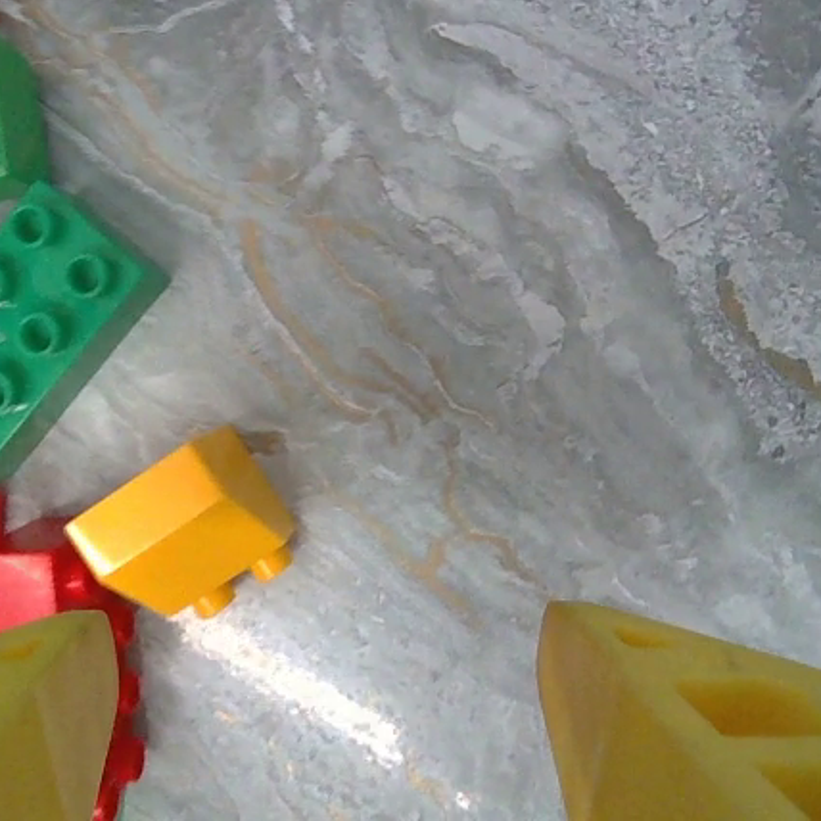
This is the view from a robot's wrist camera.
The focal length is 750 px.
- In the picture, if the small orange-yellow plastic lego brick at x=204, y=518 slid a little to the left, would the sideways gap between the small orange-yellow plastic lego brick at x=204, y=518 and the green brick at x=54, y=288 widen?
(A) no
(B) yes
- A
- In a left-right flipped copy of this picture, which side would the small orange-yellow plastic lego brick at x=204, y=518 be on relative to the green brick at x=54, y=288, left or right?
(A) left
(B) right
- A
